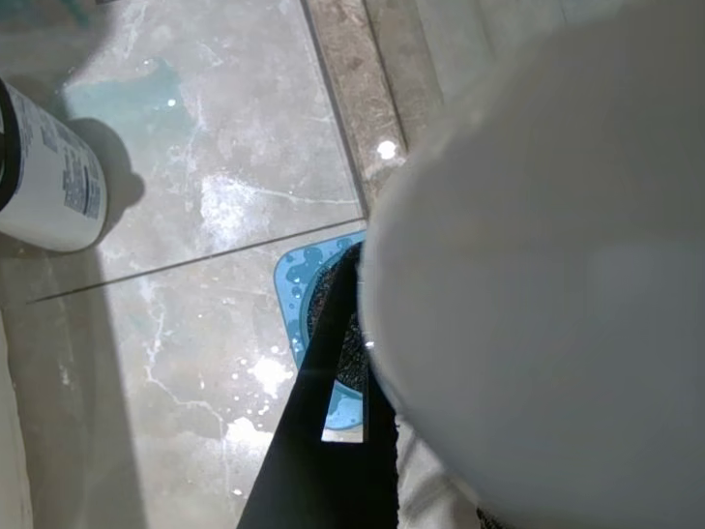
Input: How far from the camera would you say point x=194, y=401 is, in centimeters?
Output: I'd estimate 49.8cm.
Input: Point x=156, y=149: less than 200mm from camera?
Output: No
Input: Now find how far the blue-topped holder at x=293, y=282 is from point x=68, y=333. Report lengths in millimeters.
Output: My estimate is 267mm.
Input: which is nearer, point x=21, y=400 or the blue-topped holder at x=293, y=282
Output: Going with the blue-topped holder at x=293, y=282.
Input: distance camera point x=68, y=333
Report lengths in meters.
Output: The depth is 0.506m.
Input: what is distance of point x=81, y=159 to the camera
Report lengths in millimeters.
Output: I'd say 477mm.
